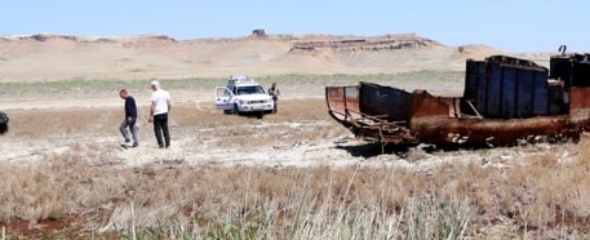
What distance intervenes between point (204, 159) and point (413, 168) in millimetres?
4811

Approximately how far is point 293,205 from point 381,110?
11.0 meters

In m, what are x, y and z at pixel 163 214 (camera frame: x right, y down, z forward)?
(-1.65, 1.20, 9.36)

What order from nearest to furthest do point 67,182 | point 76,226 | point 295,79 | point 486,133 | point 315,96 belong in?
1. point 76,226
2. point 67,182
3. point 486,133
4. point 315,96
5. point 295,79

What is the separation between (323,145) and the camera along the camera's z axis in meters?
18.2

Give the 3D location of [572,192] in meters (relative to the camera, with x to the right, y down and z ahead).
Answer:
(3.98, 1.04, 10.17)

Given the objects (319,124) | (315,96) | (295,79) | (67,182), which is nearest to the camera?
(67,182)

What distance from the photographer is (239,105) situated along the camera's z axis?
30167 mm

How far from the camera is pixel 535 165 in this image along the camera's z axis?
12706 millimetres

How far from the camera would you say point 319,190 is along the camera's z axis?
10866mm

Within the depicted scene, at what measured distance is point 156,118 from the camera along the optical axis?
1748 centimetres

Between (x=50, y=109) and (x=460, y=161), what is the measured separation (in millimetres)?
30742

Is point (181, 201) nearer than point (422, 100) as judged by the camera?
Yes

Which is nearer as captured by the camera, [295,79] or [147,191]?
[147,191]

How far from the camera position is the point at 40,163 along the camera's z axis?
49.2ft

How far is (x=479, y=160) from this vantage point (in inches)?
559

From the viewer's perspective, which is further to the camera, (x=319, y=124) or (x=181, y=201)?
(x=319, y=124)

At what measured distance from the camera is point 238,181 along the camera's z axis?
40.0ft

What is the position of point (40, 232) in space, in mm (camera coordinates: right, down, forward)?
(-3496, 1564, 10372)

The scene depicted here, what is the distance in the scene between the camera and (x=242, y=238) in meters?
5.17

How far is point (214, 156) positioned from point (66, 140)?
6.97 metres

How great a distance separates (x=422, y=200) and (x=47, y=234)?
19.3ft

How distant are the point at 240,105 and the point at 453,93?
63.2 ft
